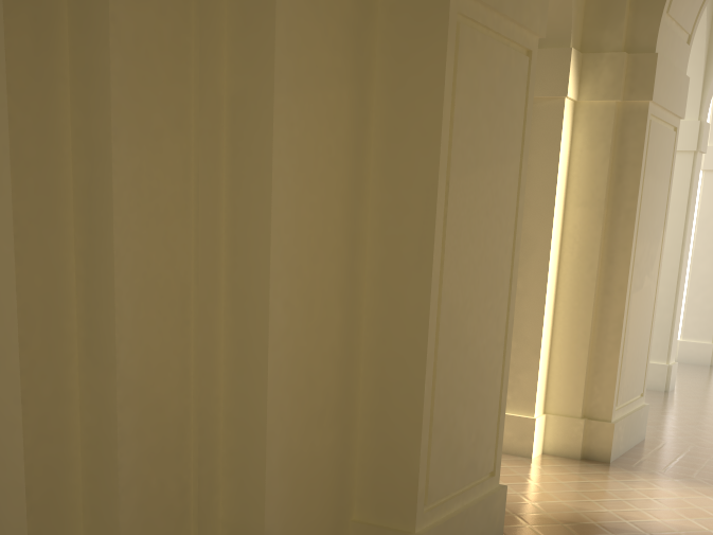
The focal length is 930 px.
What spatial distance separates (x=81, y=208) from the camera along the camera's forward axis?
4.55 metres

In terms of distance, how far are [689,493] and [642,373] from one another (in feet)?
7.31

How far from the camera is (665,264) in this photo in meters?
14.3

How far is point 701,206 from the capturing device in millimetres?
17743

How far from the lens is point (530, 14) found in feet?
21.1

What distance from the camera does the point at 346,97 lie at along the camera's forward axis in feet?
18.0

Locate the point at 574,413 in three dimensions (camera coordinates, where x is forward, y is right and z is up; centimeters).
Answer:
(962, 230, -151)

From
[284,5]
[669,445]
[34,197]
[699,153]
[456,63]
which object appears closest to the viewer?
[34,197]

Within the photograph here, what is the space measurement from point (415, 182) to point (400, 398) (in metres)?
1.28

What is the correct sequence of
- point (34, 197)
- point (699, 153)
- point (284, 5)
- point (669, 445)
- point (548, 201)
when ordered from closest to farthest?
point (34, 197)
point (284, 5)
point (548, 201)
point (669, 445)
point (699, 153)

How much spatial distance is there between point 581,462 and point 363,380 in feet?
14.7

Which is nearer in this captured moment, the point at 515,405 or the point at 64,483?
the point at 64,483

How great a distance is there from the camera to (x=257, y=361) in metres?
5.00

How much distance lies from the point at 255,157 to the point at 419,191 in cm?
109

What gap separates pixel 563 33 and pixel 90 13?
5937 millimetres

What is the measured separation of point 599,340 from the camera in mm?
9595

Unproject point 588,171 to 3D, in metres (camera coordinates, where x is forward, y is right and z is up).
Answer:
(9.56, 2.31, 0.93)

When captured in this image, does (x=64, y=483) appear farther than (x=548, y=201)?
No

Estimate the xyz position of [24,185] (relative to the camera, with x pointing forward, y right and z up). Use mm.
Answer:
(4334, -1471, 345)

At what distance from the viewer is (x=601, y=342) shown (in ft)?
31.4

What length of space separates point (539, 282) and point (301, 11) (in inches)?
201

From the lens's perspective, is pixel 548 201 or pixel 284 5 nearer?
pixel 284 5

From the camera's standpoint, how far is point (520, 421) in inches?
376
